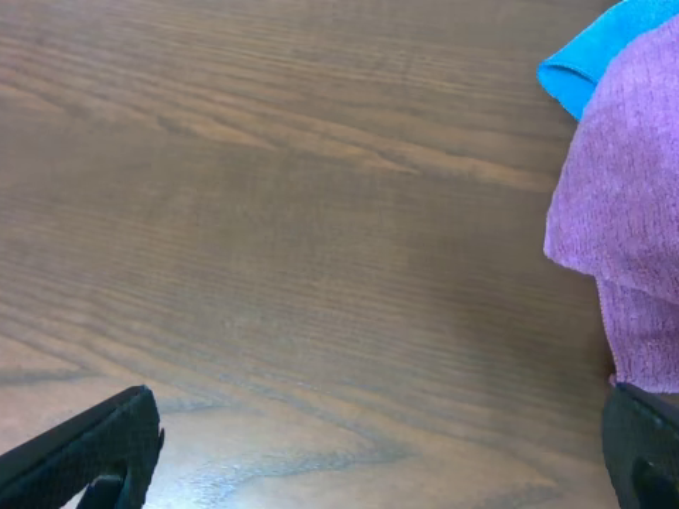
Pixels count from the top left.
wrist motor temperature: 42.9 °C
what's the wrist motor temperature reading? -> 42.9 °C
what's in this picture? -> a brown wood-grain surface with a purple cloth and a bright blue cloth at the right side, and two dark gripper fingers at the bottom corners.
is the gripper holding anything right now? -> no, the fingers are wide open with nothing held between them.
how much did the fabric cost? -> can't tell from a photo
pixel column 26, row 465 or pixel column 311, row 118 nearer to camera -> pixel column 26, row 465
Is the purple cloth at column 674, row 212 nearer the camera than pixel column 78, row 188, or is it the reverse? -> purple cloth at column 674, row 212
